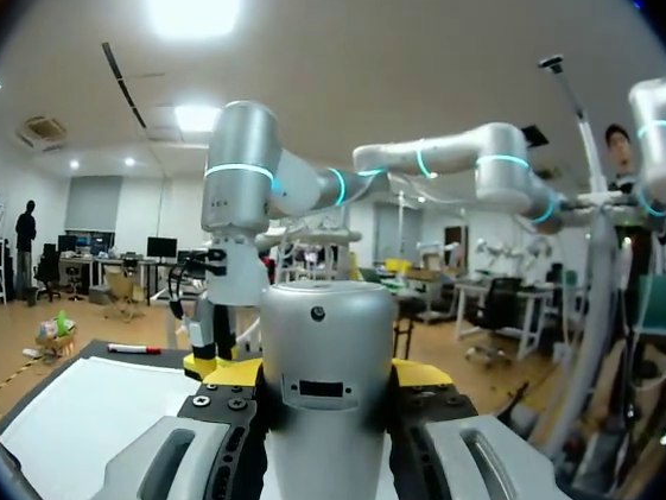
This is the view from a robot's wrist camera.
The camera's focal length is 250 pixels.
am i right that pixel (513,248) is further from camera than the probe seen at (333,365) Yes
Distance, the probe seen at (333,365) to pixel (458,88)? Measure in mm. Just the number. 2593
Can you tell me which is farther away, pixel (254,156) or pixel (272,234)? pixel (272,234)
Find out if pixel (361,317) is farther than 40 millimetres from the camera Yes
